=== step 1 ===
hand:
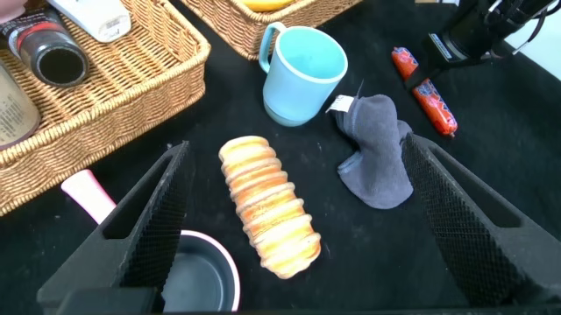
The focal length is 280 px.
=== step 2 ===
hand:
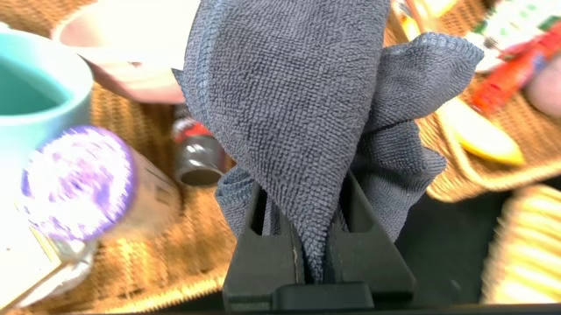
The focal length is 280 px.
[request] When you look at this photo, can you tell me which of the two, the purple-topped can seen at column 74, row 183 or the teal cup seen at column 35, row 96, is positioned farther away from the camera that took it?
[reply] Between the purple-topped can seen at column 74, row 183 and the teal cup seen at column 35, row 96, the greater distance from the camera belongs to the teal cup.
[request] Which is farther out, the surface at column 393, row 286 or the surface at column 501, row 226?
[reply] Of the surface at column 393, row 286 and the surface at column 501, row 226, the one farther from the camera is the surface at column 501, row 226.
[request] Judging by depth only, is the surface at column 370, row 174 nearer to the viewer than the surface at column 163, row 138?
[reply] yes
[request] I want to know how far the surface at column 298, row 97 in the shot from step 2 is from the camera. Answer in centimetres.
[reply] In camera coordinates, the surface at column 298, row 97 in the shot from step 2 has a depth of 8.2 cm.
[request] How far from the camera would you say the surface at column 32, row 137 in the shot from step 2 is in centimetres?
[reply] The depth at the surface at column 32, row 137 in the shot from step 2 is 15.6 cm.
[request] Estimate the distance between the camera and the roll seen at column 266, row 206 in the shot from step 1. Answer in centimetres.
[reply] The z-distance from the camera to the roll seen at column 266, row 206 in the shot from step 1 is 26.4 cm.
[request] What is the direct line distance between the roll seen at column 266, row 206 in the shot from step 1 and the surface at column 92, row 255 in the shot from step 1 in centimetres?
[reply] The actual distance between the roll seen at column 266, row 206 in the shot from step 1 and the surface at column 92, row 255 in the shot from step 1 is close to 20.0 cm.
